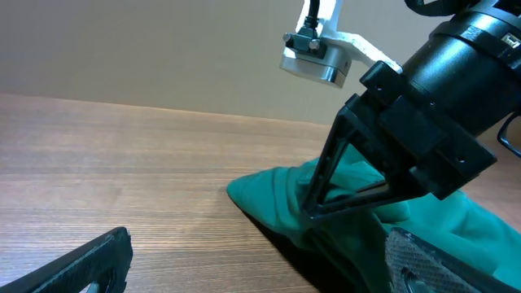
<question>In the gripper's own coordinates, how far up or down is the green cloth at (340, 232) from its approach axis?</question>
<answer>down 9.2 cm</answer>
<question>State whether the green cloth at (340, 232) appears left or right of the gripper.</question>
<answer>right</answer>
